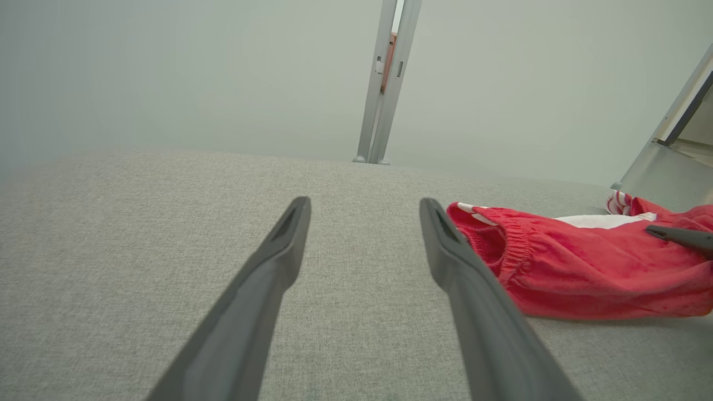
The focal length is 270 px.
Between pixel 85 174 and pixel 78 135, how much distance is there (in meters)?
0.484

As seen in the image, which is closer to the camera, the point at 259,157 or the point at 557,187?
the point at 259,157

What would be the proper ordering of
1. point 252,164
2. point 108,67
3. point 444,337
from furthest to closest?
1. point 108,67
2. point 252,164
3. point 444,337

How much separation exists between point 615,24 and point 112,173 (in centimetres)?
109.4

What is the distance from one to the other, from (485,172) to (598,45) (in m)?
0.432

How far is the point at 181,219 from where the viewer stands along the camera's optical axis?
26.3 cm

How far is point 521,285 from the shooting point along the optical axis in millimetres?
214

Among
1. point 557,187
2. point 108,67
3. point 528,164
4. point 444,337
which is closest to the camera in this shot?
point 444,337

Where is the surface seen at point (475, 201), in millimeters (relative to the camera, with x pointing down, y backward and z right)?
(14, -384, 169)

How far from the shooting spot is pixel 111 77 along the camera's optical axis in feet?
1.888

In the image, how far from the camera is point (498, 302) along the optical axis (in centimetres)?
6.5

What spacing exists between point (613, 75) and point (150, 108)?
121.8cm

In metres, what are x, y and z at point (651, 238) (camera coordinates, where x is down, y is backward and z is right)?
(0.050, -0.271, 0.312)

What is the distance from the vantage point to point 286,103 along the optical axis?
2.188 ft

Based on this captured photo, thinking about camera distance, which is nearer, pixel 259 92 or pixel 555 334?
pixel 555 334

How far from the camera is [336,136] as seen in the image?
2.397 ft

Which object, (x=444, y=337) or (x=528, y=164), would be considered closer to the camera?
(x=444, y=337)

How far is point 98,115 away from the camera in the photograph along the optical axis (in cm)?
61.1

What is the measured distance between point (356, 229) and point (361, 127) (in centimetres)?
48.7

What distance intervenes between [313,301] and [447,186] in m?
0.283

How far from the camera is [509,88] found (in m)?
0.714

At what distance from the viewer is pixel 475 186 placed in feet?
1.412

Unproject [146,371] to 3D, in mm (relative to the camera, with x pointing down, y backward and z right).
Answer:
(109, -156, -127)
